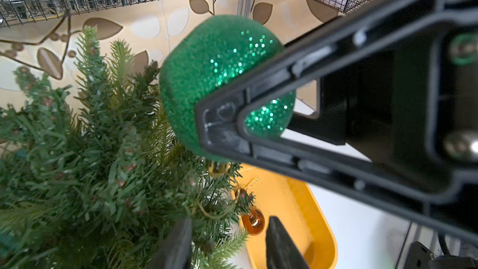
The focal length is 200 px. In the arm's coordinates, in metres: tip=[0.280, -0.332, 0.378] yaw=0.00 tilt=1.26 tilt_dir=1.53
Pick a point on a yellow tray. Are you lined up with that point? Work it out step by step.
Yellow tray: at (320, 248)
Spot straight below the gripper: (230, 226)
Error right in the picture ≈ 0.215 m
Error up in the picture ≈ 0.073 m, ignoring height (the point only appears below the landing spot because of the viewpoint)
Picture right, in the arm's axes = (cos(yaw), sin(yaw)) = (cos(0.00), sin(0.00)) = (1.000, 0.000)
Picture up, in the arm's axes = (-sin(yaw), cos(yaw)) = (0.000, 1.000)
Move = error right * picture right + error up * picture up = 0.215 * (1.000, 0.000) + 0.073 * (0.000, 1.000) = (0.215, 0.073) m
Goal = tip + move = (0.280, -0.332) + (0.215, 0.073) = (0.495, -0.259) m
Distance to move = sqrt(0.215^2 + 0.073^2) = 0.227 m
Lined up (within 0.02 m)? 0.227 >= 0.02, so no
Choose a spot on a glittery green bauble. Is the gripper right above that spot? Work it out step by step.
Glittery green bauble: at (200, 59)
Spot straight below the gripper: (230, 226)
Error right in the picture ≈ -0.017 m
Error up in the picture ≈ 0.025 m
Picture right, in the arm's axes = (cos(yaw), sin(yaw)) = (cos(0.00), sin(0.00)) = (1.000, 0.000)
Picture up, in the arm's axes = (-sin(yaw), cos(yaw)) = (0.000, 1.000)
Move = error right * picture right + error up * picture up = -0.017 * (1.000, 0.000) + 0.025 * (0.000, 1.000) = (-0.017, 0.025) m
Goal = tip + move = (0.280, -0.332) + (-0.017, 0.025) = (0.263, -0.307) m
Distance to move = sqrt((-0.017)^2 + 0.025^2) = 0.030 m
Lined up (within 0.02 m)? 0.030 >= 0.02, so no
